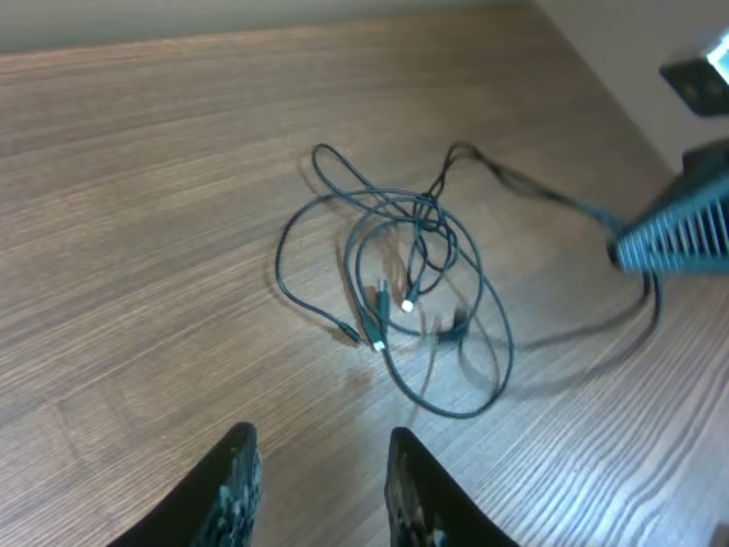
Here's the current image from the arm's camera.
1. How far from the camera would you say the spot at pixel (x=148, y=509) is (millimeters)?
About 297 millimeters from the camera.
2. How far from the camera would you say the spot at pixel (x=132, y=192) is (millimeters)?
About 383 millimeters from the camera.
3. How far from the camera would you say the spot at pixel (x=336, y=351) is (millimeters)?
About 410 millimeters from the camera.
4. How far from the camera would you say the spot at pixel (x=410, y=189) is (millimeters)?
About 540 millimeters from the camera.
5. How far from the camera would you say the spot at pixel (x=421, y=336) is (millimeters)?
About 460 millimeters from the camera.
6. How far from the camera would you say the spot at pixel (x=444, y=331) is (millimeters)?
About 476 millimeters from the camera.
